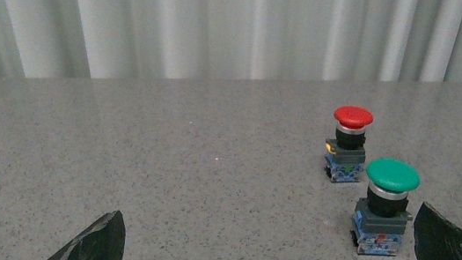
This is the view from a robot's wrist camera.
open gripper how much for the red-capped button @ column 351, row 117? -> Just about 3.6cm.
